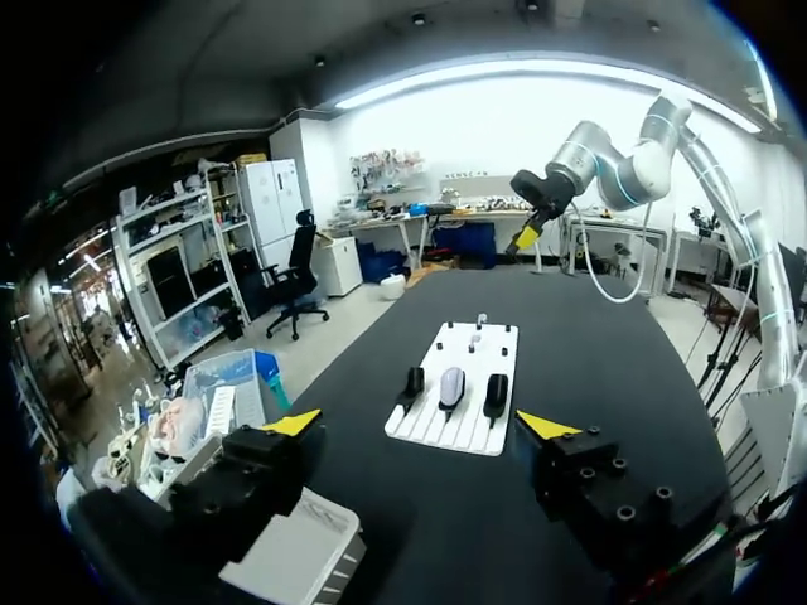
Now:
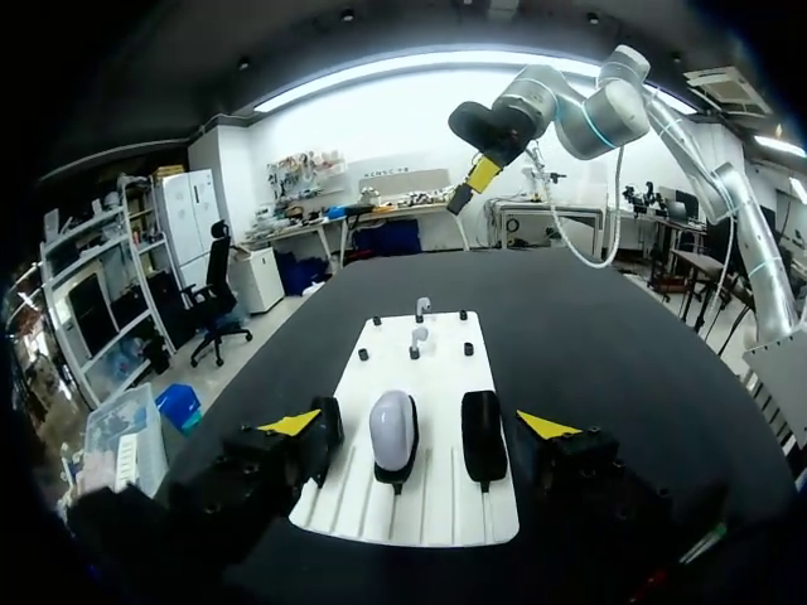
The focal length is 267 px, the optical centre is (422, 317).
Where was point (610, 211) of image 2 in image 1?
[676, 232]
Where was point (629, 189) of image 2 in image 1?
[696, 211]
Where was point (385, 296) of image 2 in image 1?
[457, 305]
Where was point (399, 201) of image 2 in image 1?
[477, 204]
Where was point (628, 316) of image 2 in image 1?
[630, 345]
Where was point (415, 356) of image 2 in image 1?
[471, 350]
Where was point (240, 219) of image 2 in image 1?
[322, 207]
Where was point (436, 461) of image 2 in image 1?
[470, 408]
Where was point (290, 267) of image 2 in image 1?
[370, 257]
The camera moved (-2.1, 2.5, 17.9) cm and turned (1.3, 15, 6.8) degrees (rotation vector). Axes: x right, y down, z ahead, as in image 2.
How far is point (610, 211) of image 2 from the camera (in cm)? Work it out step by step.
Same point in image 1: (676, 232)
Lens distortion: too large to triangulate
Depth by eye ≈ 216.4 cm
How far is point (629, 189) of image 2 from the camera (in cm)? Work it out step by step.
Same point in image 1: (696, 211)
Lens distortion: too large to triangulate
Depth by eye ≈ 199.1 cm
